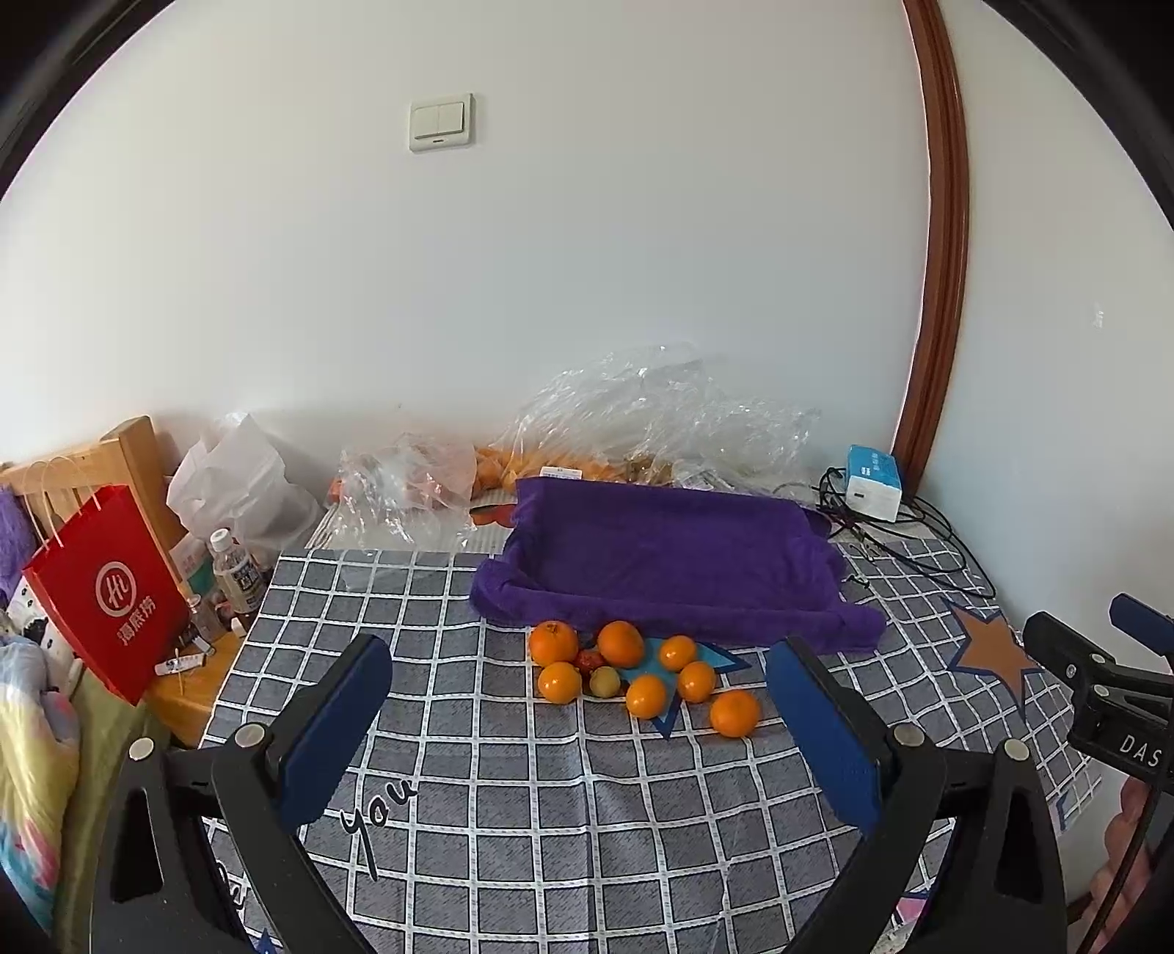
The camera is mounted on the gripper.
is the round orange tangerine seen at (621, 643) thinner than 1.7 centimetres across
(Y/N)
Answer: N
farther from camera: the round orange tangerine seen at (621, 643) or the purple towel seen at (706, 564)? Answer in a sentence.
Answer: Measured from the camera, the farther of the round orange tangerine seen at (621, 643) and the purple towel seen at (706, 564) is the purple towel.
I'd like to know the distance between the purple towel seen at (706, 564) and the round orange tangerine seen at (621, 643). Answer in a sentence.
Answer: From the purple towel seen at (706, 564) to the round orange tangerine seen at (621, 643) it is 16.9 centimetres.
